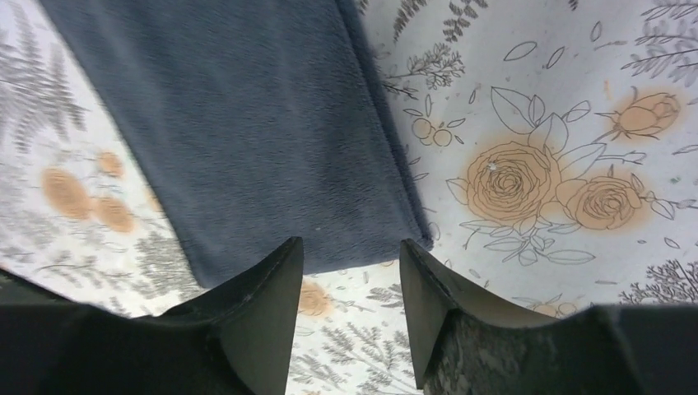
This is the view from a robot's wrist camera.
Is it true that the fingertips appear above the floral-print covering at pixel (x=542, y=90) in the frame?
No.
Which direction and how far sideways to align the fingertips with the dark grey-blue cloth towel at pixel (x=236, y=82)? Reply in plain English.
I need to move sideways to line up with the dark grey-blue cloth towel at pixel (x=236, y=82), and the move is 5.8 cm to the left.
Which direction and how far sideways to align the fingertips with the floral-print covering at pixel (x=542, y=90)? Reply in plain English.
I need to move sideways to line up with the floral-print covering at pixel (x=542, y=90), and the move is 7.9 cm to the right.
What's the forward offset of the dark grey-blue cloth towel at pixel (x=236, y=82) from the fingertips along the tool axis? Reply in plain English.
The along-axis distance from the fingertips to the dark grey-blue cloth towel at pixel (x=236, y=82) works out to 7.8 cm.
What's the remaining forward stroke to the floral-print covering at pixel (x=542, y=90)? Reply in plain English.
Ignoring sideways offset, the floral-print covering at pixel (x=542, y=90) is ahead of the fingertips along the approach axis by 4.7 cm.
